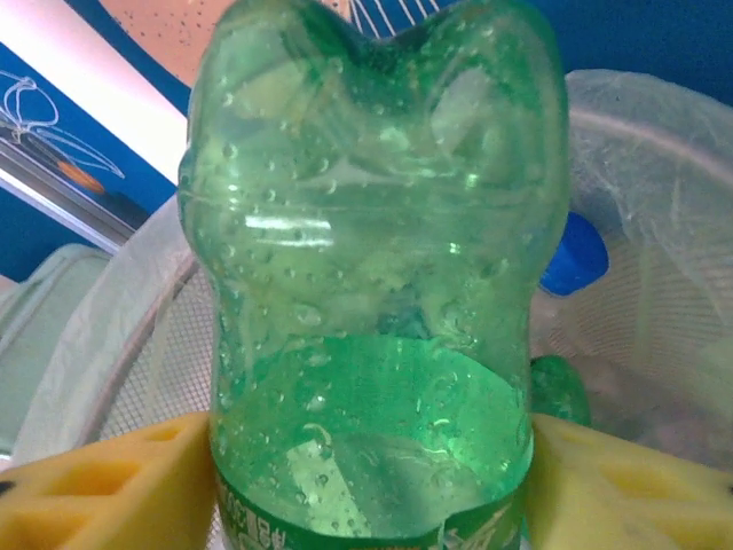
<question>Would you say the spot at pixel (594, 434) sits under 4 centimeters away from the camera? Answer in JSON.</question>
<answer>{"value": false}</answer>
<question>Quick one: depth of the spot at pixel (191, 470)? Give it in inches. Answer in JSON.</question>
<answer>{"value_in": 3.2}</answer>
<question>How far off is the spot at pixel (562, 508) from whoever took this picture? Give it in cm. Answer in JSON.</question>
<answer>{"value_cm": 7.4}</answer>
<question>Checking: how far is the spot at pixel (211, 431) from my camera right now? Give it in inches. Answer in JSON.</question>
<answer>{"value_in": 3.3}</answer>
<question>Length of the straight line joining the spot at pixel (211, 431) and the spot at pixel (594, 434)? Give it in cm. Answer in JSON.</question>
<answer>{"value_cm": 7.0}</answer>
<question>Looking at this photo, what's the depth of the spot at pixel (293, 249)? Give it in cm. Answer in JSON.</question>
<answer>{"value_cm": 7.5}</answer>
